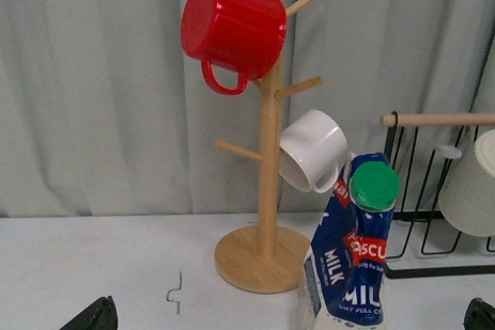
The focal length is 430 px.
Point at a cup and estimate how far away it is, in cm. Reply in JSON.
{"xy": [233, 29], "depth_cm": 33.2}
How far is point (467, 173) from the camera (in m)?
0.436
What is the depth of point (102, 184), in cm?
56.7
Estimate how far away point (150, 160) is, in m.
0.549
